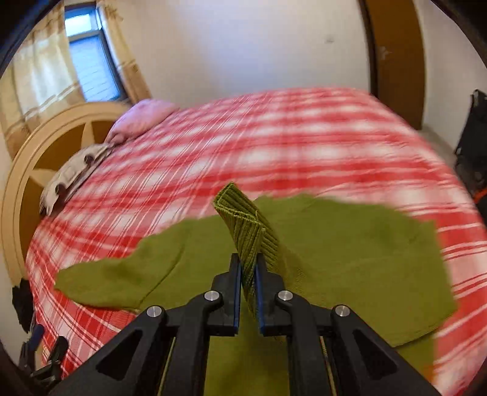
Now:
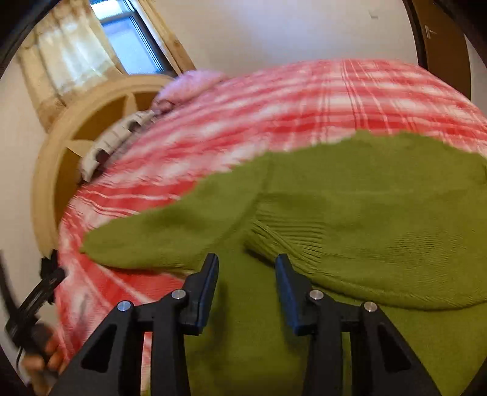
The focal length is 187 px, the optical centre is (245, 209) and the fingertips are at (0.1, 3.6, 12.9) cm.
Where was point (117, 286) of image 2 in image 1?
[91, 318]
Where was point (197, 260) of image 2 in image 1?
[140, 304]
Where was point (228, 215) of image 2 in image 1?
[157, 272]
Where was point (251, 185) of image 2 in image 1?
[171, 248]
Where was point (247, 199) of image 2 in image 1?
[167, 259]
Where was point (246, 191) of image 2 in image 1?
[167, 252]
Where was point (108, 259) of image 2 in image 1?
[80, 297]
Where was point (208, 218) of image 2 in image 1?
[144, 271]
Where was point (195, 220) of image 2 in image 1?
[137, 272]
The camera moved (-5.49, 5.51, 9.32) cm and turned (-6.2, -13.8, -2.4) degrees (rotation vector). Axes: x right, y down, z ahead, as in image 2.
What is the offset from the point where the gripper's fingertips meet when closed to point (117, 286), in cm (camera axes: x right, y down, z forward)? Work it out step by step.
Same point in image 1: (91, 318)
Lens distortion: too large to triangulate
Depth by eye ≈ 19.4 cm
Right of the camera ≈ -17.3 cm
Down from the camera ≈ 10.4 cm
From the fingertips = (right, down, depth) − fingertips = (-17.3, 10.4, 19.4) − (0.1, 3.6, 12.9) = (-17.4, 6.8, 6.5) cm
Is that point where the fingertips would close? no
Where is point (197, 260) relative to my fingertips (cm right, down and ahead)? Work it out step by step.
Same point in image 1: (140, 304)
Lens distortion: too large to triangulate
Depth by eye ≈ 16.6 cm
Right of the camera ≈ -4.5 cm
Down from the camera ≈ 4.8 cm
From the fingertips = (right, down, depth) − fingertips = (-4.5, 4.8, 16.6) − (0.1, 3.6, 12.9) = (-4.6, 1.2, 3.7) cm
Is that point where the fingertips would close? no
